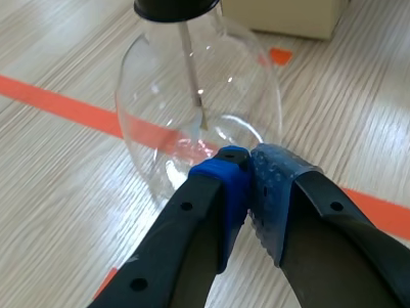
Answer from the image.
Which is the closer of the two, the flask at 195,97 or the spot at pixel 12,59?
The flask at 195,97 is closest.

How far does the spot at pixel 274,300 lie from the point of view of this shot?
Depth: 20.5 cm.

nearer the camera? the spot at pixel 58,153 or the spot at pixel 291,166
The spot at pixel 291,166, it seems.

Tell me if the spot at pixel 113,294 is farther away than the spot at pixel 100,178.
No

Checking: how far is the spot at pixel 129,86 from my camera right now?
About 20.5 cm from the camera.

